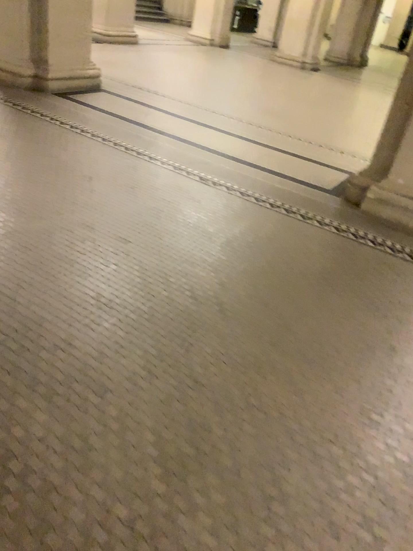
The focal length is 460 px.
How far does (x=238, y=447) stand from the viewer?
1.45 metres

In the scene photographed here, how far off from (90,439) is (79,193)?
1825mm

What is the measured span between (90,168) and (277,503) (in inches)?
102

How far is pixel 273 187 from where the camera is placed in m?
3.56

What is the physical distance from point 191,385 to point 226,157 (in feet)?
8.99

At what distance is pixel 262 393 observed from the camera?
5.48 feet

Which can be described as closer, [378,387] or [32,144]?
[378,387]

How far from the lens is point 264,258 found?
2557 mm

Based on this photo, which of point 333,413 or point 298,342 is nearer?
point 333,413

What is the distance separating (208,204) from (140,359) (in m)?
1.58

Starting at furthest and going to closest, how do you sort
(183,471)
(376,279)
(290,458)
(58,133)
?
(58,133) > (376,279) > (290,458) > (183,471)

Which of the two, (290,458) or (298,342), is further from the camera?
(298,342)

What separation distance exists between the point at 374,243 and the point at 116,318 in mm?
1888

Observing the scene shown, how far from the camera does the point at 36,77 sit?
4.92 m

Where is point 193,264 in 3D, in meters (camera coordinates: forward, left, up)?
(2.36, 0.06, 0.02)

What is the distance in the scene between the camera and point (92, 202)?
109 inches

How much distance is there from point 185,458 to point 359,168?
376 cm

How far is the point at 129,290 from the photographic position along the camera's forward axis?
208 cm

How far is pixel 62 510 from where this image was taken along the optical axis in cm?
119

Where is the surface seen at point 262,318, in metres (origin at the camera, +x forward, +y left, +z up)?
(2.07, -0.26, -0.22)

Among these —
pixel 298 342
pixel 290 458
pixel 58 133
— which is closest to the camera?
pixel 290 458

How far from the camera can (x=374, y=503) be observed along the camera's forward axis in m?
1.37

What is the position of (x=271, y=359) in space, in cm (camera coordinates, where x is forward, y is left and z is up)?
(184, -26, -36)
